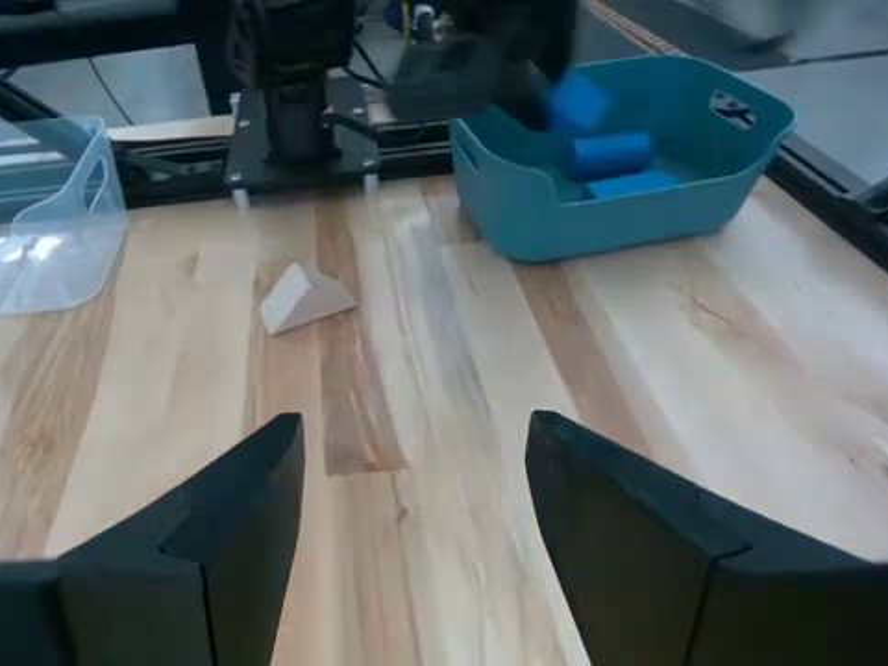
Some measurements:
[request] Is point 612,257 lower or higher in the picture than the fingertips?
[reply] higher
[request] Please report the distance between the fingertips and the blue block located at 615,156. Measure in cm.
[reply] 44 centimetres
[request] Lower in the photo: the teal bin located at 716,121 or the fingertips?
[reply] the fingertips
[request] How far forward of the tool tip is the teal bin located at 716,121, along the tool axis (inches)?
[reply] 14 inches
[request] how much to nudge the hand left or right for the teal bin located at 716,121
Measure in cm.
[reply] 25 centimetres to the right
